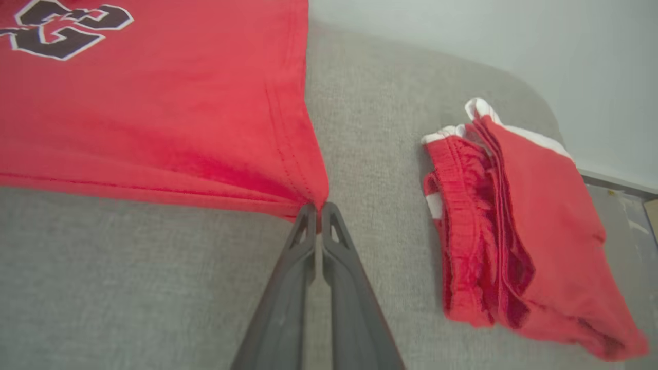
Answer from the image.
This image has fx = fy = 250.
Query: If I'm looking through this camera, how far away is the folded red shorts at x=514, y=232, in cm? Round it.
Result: 14cm
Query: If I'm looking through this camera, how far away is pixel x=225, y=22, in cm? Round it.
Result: 21cm
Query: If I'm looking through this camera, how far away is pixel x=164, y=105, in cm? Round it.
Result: 16cm
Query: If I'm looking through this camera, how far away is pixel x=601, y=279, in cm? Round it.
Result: 16cm
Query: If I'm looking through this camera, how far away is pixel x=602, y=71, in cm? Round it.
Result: 38cm
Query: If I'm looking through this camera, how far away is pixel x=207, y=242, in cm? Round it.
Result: 14cm
